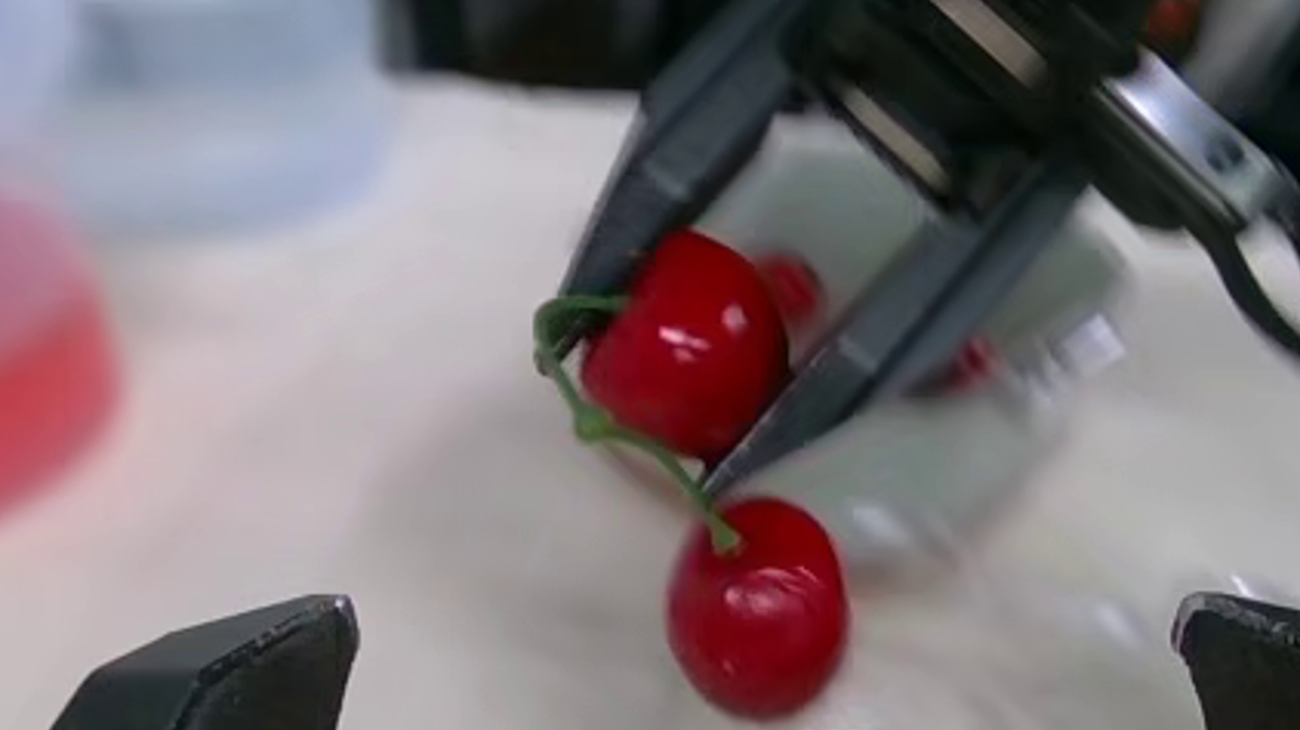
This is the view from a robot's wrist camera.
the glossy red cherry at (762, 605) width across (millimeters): 23
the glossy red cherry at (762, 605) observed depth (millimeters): 152
